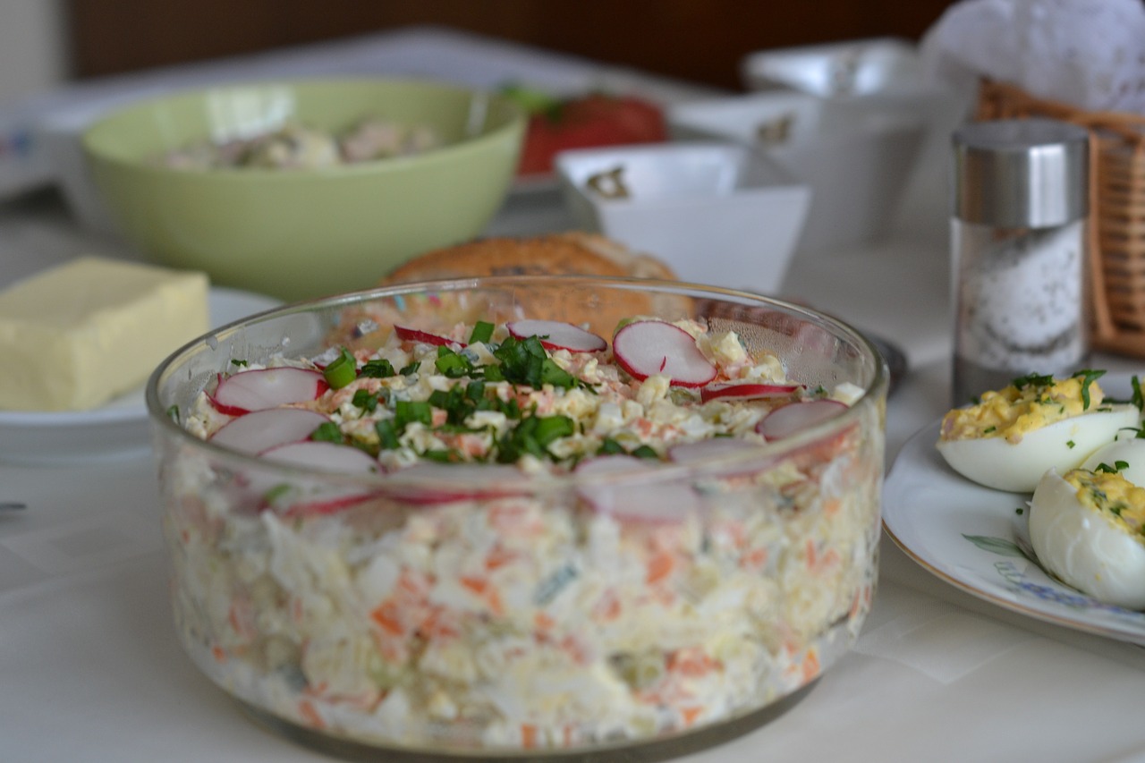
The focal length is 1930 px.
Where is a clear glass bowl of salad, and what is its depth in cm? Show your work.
Location: (519, 511)
Endpoints: (164, 522), (874, 505)
Size in pixels = √((874 − 164)² + (522 − 505)²) = 710 px
Real size ≈ 18.9 cm
Depth = focal length × real size / size in pixels = 1930 × 18.9 / 710 = 51.4 cm
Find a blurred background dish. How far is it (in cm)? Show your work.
Location: (302, 202)
Endpoints: (97, 191), (515, 164)
Size in pixels = √((515 − 97)² + (191 − 164)²) = 419 px
Real size ≈ 18.5 cm
Depth = focal length × real size / size in pixels = 1930 × 18.5 / 419 = 85.2 cm
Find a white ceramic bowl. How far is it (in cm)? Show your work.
Location: (693, 208)
Endpoints: (558, 172), (798, 236)
Size in pixels = √((798 − 558)² + (236 − 172)²) = 248 px
Real size ≈ 10.8 cm
Depth = focal length × real size / size in pixels = 1930 × 10.8 / 248 = 84.0 cm
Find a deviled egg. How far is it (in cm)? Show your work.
Location: (1031, 429)
Endpoints: (940, 453), (1132, 404)
Size in pixels = √((1132 − 940)² + (453 − 404)²) = 198 px
Real size ≈ 6.3 cm
Depth = focal length × real size / size in pixels = 1930 × 6.3 / 198 = 61.4 cm
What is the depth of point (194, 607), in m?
0.531
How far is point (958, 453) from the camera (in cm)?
62.3
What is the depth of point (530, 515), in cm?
49.1
